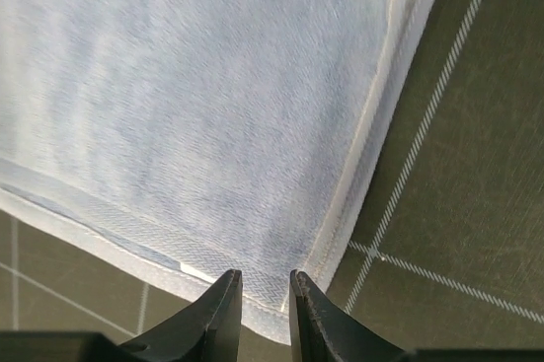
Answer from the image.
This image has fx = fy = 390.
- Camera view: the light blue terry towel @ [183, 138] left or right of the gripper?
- left
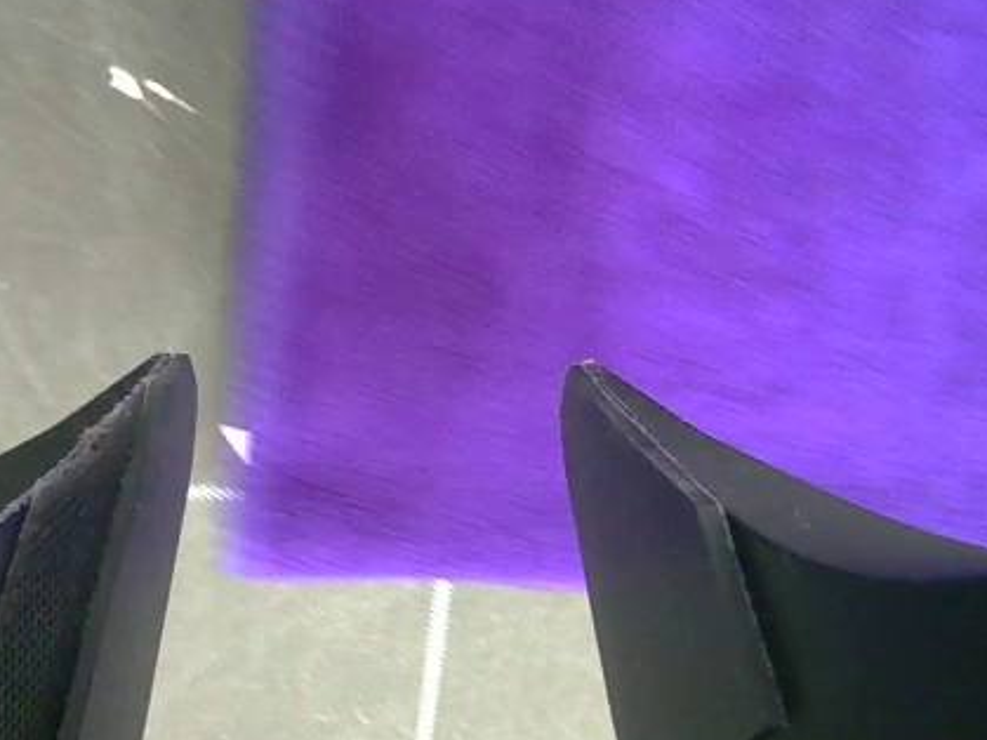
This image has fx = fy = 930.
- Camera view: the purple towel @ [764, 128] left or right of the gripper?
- right
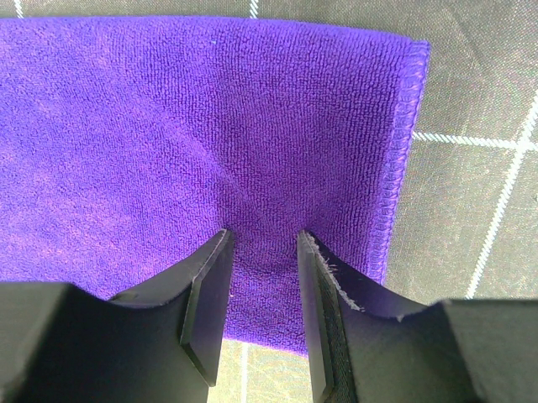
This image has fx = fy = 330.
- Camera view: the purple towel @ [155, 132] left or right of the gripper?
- left
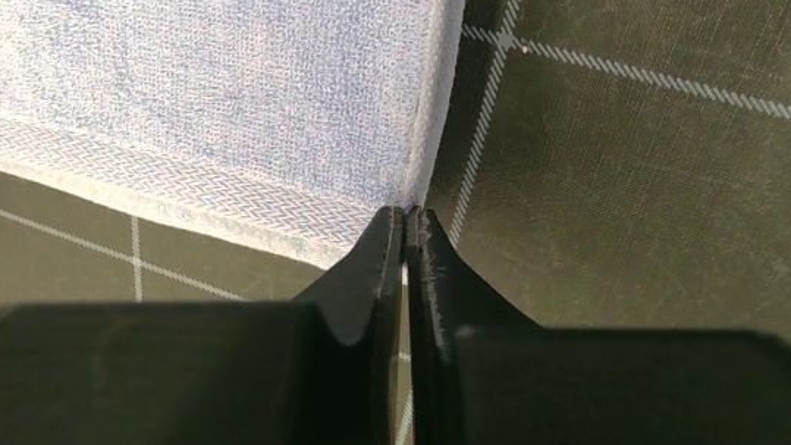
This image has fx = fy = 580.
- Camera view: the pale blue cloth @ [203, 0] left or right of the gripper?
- left
